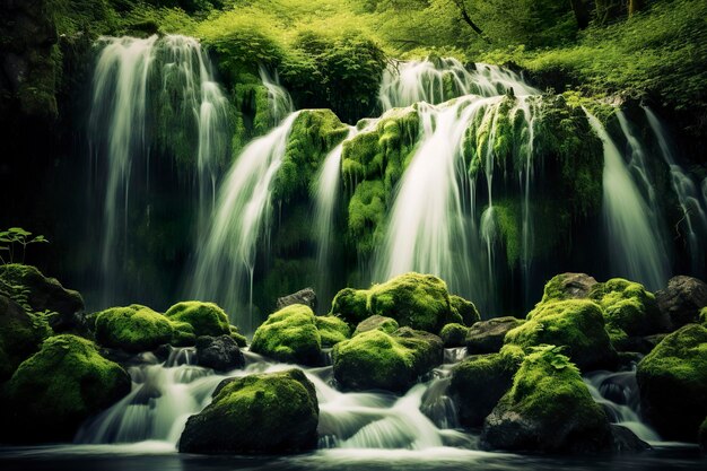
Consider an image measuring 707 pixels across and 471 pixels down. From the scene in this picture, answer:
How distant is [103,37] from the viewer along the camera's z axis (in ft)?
56.1

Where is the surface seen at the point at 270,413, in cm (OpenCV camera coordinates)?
(-86, 184, 625)

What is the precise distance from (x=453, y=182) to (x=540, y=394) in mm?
7879

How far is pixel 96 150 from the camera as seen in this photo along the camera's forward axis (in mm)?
15961

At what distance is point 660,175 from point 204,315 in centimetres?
1244

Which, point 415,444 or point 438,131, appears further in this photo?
point 438,131

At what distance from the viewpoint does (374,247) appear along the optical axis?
538 inches

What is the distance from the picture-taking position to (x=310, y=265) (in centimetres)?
1441

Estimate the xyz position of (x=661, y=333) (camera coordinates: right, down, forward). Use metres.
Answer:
(4.81, 1.54, 9.46)

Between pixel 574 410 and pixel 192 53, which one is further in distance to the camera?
pixel 192 53

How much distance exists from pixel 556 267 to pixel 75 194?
12.2 metres

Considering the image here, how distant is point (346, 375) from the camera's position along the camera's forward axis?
26.9 feet

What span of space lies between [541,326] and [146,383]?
5373 mm

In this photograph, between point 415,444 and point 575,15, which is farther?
point 575,15

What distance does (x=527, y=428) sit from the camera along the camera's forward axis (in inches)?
242

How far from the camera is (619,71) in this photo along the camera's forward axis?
1908 centimetres

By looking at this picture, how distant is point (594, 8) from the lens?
1027 inches

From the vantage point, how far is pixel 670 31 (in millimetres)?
19641

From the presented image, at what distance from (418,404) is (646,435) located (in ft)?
8.70

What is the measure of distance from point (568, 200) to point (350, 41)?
9835 mm

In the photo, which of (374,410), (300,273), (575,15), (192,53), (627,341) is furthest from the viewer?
(575,15)

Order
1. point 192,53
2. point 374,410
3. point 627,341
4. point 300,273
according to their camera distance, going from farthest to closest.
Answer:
point 192,53 > point 300,273 > point 627,341 > point 374,410

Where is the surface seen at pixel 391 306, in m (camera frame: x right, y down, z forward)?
(0.64, 1.20, 10.17)
